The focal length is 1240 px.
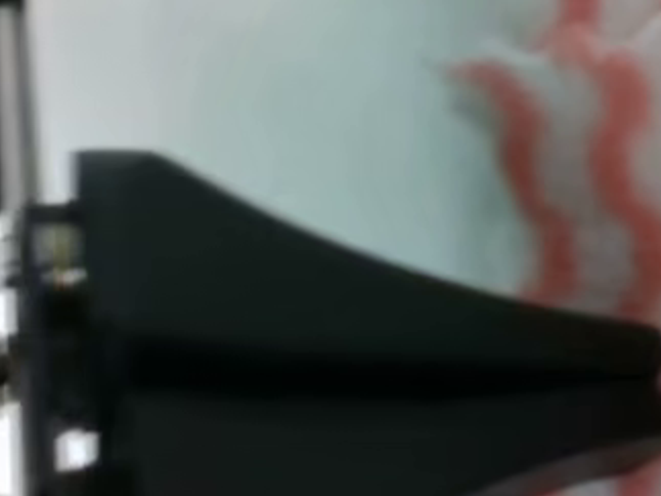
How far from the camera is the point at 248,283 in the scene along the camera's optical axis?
129mm

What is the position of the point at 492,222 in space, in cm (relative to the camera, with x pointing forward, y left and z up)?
(16.3, -2.1, 0.3)

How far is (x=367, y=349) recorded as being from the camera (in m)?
0.130

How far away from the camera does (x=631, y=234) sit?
0.147m

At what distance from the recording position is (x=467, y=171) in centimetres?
18.1

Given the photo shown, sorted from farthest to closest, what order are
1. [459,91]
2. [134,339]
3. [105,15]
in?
[105,15], [459,91], [134,339]

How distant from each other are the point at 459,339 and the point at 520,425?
0.038 feet

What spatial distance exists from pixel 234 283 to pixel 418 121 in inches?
2.56

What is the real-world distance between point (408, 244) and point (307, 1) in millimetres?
41

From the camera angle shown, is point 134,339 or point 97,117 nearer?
point 134,339

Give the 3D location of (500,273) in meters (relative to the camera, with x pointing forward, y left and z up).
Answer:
(0.160, -0.022, -0.003)

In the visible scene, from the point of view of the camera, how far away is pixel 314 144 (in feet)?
0.637

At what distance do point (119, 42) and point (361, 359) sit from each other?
0.100 meters

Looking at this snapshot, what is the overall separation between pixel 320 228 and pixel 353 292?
63mm

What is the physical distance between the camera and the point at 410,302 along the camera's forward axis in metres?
0.134

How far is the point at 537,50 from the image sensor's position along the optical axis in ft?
0.509

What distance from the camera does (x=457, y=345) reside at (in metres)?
0.134

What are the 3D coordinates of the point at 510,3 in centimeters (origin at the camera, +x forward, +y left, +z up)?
(16.7, -2.4, 3.3)

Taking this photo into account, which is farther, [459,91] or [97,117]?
[97,117]

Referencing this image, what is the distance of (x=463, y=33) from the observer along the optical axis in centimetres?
18.0

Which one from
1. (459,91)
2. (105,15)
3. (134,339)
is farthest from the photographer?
(105,15)

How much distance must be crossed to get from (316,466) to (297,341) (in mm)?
13

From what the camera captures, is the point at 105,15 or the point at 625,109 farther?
the point at 105,15
